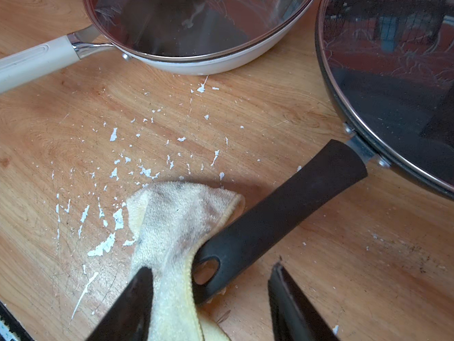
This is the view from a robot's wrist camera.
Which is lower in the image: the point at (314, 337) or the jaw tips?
the point at (314, 337)
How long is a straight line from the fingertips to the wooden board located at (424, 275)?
25 centimetres
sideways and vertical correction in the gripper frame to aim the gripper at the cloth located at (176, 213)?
left by 4 centimetres, down by 8 centimetres
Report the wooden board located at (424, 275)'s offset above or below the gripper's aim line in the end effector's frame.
down by 11 centimetres
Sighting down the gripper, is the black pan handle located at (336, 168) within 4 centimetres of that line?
no
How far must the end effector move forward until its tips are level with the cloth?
12 centimetres
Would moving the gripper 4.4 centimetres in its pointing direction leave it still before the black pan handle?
yes
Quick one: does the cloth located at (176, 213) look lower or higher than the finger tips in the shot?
higher
